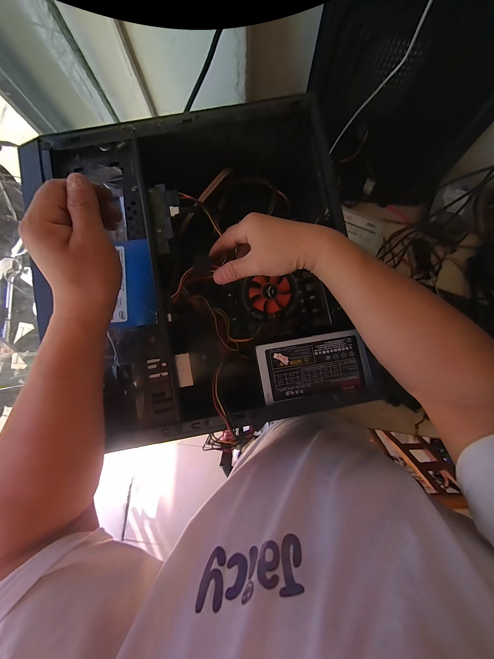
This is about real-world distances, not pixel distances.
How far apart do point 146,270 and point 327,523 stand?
33.0 cm

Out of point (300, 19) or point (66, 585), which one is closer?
point (66, 585)

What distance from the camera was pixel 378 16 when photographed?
334 mm

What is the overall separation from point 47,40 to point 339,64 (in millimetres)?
447

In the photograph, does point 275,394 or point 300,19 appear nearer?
point 275,394

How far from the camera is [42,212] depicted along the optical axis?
6.63 inches

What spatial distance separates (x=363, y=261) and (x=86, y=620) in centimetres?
37.5

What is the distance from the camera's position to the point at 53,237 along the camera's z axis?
0.17m

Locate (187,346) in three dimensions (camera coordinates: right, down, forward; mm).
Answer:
(-80, 22, 296)

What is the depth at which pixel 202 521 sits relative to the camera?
237 mm

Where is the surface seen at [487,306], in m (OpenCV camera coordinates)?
(0.630, -0.059, 0.575)

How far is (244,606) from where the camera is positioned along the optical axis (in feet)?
0.54

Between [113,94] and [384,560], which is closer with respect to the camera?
[384,560]

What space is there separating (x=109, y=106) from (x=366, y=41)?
1.516 ft

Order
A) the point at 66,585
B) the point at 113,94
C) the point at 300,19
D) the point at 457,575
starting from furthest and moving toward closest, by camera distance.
the point at 113,94, the point at 300,19, the point at 66,585, the point at 457,575

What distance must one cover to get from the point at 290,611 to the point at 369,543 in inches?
3.01

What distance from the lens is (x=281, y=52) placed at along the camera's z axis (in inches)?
15.61

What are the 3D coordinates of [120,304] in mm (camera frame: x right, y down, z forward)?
(-162, -32, 281)

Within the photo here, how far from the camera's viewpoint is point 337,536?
187 millimetres

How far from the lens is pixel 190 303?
31.4 centimetres

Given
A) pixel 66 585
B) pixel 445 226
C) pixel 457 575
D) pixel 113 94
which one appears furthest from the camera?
pixel 445 226

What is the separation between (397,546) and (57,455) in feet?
0.96

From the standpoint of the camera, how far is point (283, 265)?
0.24 meters
